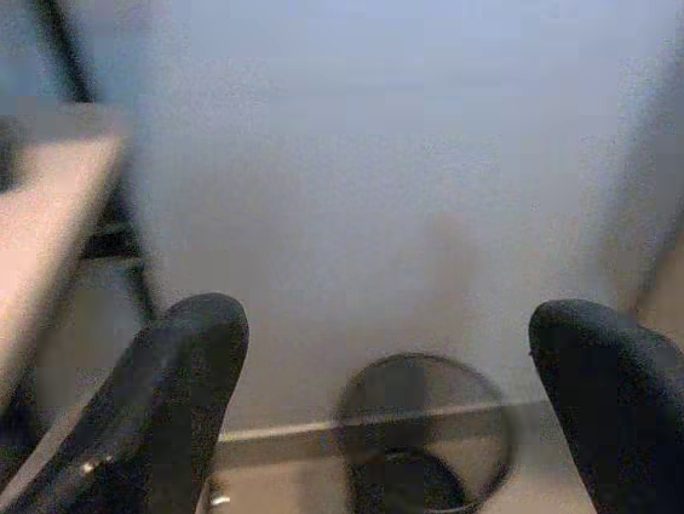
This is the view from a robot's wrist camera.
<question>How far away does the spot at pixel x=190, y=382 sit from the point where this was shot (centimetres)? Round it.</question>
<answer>around 7 cm</answer>
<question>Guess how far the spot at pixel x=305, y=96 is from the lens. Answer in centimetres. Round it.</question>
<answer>around 53 cm</answer>
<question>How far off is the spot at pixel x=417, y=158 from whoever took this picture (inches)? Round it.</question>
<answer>around 24 in</answer>
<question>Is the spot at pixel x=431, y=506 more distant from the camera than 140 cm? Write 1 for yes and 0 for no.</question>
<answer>0</answer>
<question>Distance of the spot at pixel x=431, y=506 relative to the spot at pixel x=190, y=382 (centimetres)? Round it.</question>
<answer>around 90 cm</answer>
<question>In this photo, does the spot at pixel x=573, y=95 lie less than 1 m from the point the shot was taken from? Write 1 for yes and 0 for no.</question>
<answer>1</answer>
